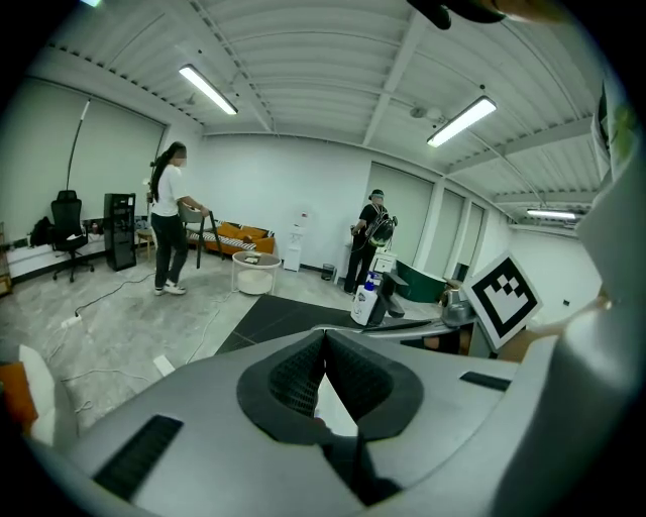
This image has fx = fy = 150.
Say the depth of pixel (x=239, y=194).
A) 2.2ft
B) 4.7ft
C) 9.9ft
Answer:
C
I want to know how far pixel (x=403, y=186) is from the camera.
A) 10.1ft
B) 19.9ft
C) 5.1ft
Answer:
A
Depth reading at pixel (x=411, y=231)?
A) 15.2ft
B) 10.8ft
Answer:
B
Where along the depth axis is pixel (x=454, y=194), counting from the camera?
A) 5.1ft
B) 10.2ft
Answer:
B
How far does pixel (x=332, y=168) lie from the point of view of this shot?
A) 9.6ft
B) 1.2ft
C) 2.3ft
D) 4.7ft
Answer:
A
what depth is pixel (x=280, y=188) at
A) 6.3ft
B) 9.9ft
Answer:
B
